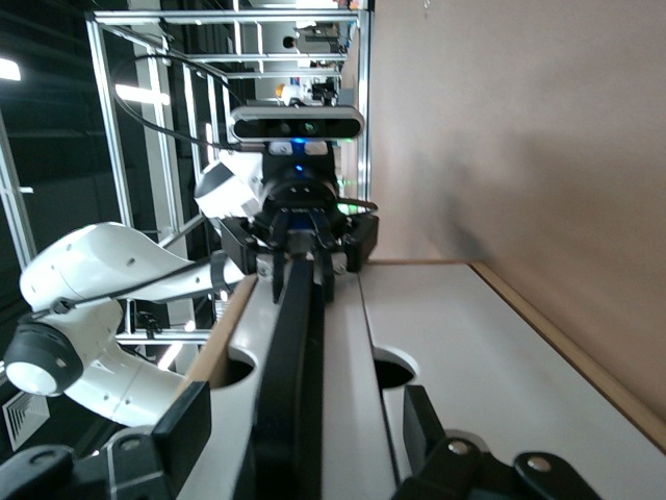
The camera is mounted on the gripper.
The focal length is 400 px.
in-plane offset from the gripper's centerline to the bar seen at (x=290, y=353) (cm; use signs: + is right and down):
-0.7, -1.8
